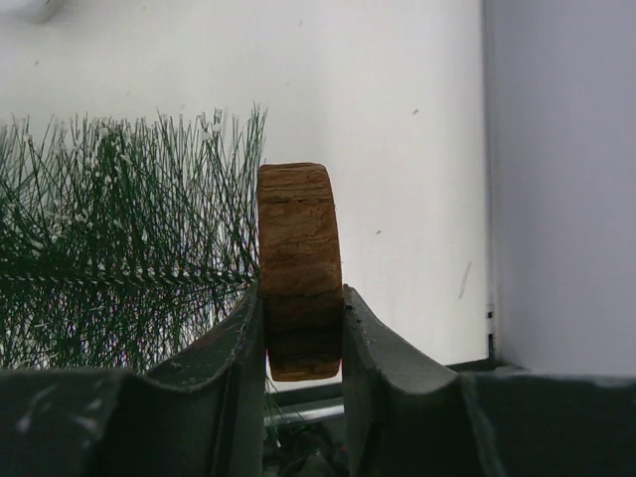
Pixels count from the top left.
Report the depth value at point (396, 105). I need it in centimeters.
Approx. 46.5 centimeters
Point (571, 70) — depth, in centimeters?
Approx. 43.1 centimeters
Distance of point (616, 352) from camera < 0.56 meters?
Yes
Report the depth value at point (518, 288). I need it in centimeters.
Approx. 52.3 centimeters
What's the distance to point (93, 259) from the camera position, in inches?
Approx. 6.5 inches
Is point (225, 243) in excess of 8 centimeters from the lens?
Yes
